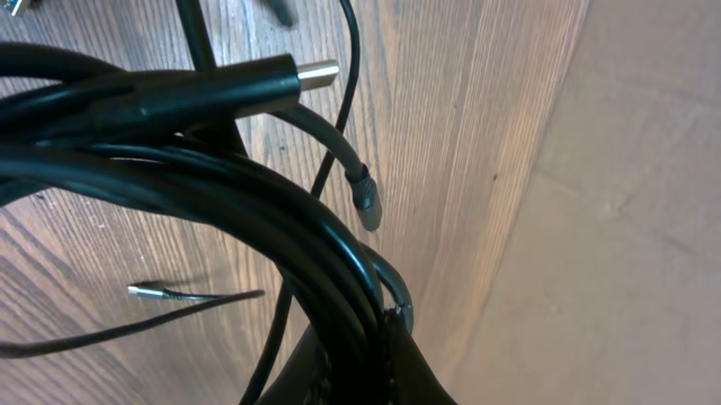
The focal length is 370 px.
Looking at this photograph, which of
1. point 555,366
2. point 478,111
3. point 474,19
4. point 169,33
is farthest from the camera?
point 555,366

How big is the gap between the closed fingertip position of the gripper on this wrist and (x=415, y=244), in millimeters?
392

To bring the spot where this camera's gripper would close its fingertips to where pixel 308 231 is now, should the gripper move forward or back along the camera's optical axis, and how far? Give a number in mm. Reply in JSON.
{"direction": "back", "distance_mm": 20}

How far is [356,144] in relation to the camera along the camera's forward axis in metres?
0.347

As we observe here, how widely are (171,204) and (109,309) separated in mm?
322

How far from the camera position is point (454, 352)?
0.756 m

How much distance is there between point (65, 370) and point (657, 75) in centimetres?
63.4

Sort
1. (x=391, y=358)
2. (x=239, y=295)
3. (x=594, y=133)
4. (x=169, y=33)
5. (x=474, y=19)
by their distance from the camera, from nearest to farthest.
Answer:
(x=391, y=358), (x=169, y=33), (x=474, y=19), (x=239, y=295), (x=594, y=133)

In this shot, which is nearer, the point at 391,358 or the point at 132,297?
the point at 391,358

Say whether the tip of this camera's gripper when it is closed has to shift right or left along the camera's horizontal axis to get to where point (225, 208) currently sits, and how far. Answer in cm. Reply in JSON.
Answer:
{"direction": "left", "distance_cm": 2.4}

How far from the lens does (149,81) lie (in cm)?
6.5

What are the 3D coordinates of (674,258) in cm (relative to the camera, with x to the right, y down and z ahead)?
(34.6, 6.1, 40.2)

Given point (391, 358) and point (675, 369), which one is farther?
point (675, 369)

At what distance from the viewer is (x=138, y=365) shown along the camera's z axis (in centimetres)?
35.8

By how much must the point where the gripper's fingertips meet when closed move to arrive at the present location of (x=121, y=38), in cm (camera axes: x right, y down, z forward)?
(-14.4, -13.3, 12.3)

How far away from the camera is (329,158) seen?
1.093 ft

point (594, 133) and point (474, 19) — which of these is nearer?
point (474, 19)

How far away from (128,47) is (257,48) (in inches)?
3.12

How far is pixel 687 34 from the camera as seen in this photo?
34.4 cm

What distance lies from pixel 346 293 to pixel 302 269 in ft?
0.039

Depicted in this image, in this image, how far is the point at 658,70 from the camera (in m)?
0.370

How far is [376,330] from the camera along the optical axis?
0.083 metres

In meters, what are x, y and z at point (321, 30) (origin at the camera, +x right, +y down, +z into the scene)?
(-0.030, -0.130, 0.275)

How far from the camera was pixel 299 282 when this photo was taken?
0.073 meters

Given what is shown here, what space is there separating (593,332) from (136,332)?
0.566 meters

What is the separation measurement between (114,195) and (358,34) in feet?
0.884

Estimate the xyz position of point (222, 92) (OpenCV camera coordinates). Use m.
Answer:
(-0.025, -0.020, 0.066)
